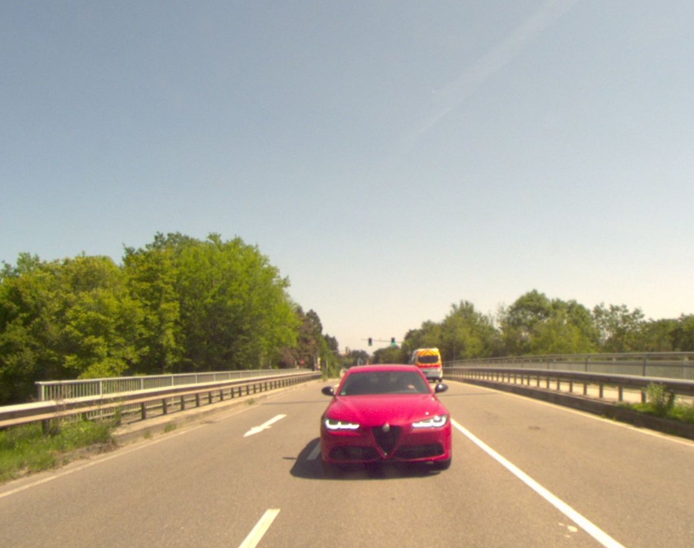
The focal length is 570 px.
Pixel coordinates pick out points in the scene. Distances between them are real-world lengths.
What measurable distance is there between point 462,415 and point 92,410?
9.28m

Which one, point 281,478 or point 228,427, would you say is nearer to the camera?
point 281,478

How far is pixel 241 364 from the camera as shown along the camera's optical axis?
57.7m

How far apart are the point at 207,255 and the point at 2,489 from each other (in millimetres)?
48270

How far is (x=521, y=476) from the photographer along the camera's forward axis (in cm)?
725

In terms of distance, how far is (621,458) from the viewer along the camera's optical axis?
8.27 meters

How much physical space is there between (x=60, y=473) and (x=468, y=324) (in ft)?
214

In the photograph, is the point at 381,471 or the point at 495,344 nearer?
the point at 381,471

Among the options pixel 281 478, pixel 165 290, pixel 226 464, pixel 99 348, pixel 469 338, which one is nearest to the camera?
pixel 281 478

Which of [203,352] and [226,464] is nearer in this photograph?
[226,464]

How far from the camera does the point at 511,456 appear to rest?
878cm

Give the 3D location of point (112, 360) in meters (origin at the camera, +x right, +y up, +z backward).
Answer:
(-17.70, -6.71, -43.47)

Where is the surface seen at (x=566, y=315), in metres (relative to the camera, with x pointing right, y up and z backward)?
(23.45, -4.51, -59.13)

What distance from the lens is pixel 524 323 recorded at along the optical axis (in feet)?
196

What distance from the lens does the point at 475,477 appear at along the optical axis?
738 centimetres

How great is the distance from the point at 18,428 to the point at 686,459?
10.1 m

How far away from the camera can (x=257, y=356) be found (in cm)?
5729

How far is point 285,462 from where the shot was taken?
356 inches

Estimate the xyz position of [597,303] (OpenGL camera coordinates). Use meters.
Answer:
(29.67, -3.64, -65.66)

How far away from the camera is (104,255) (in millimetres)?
59733

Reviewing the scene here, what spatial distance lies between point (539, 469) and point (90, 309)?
48.5 metres

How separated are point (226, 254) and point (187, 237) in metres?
17.7

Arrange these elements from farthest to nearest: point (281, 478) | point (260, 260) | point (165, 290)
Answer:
point (260, 260)
point (165, 290)
point (281, 478)
